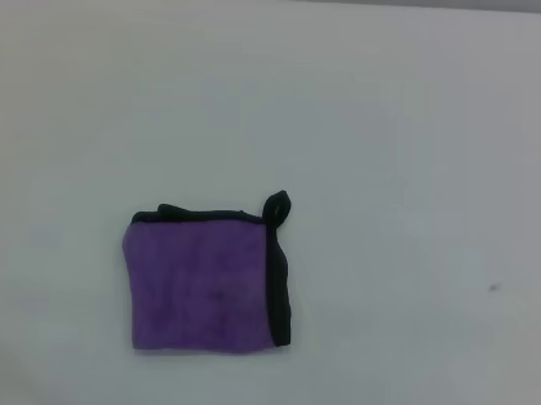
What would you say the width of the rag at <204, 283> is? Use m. Just about 0.117 m.
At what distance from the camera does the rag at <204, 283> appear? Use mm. Looks like 570 mm.
